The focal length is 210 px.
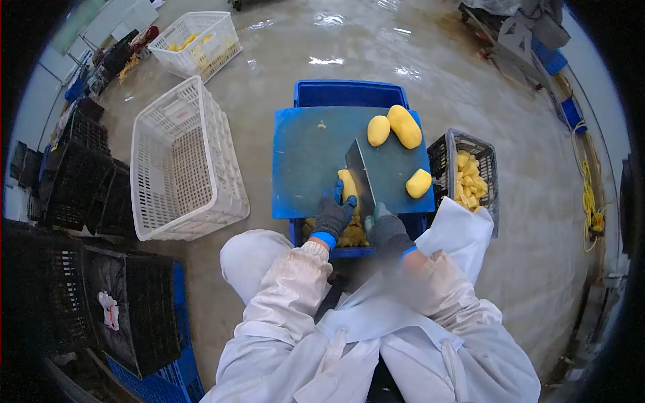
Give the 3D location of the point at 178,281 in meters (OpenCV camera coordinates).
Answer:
(-0.630, 0.329, 0.698)

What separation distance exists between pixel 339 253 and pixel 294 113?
427 mm

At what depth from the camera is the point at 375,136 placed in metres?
0.538

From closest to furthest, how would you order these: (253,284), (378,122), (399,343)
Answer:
(399,343), (253,284), (378,122)

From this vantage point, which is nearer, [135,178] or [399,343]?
[399,343]

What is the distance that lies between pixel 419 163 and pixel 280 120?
0.428 meters

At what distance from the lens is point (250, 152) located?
0.933m

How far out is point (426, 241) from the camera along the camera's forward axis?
1.473 feet

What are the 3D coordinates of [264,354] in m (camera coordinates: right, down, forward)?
(-0.074, 0.189, 0.206)

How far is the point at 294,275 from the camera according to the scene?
341 millimetres

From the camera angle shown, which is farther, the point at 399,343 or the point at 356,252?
the point at 356,252

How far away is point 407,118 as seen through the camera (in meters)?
0.521

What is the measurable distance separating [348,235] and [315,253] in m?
0.312

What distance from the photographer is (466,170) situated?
72.8cm

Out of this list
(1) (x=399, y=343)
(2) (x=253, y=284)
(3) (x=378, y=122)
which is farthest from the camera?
(3) (x=378, y=122)

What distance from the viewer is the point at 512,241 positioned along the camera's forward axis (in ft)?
2.521

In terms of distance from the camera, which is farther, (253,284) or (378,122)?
(378,122)

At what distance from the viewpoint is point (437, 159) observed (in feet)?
2.526

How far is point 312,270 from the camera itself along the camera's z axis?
0.354 metres

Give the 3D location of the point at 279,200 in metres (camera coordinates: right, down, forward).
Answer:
(-0.114, -0.015, 0.544)

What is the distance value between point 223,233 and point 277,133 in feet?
1.613

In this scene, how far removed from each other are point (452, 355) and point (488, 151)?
2.880 ft

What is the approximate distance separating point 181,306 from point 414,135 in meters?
1.109
